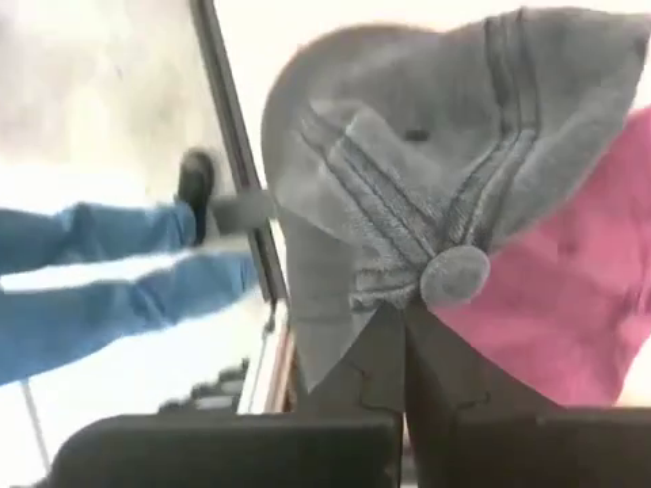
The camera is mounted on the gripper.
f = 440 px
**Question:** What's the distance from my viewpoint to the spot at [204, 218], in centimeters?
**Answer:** About 126.9 cm

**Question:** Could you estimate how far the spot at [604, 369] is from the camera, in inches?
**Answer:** About 8.4 in

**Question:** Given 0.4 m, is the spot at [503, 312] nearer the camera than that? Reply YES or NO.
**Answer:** YES

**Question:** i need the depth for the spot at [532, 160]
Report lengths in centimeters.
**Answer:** About 12.2 cm

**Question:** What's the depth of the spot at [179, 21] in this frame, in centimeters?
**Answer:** About 130.9 cm

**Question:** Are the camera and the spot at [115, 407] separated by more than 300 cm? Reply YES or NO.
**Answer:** NO

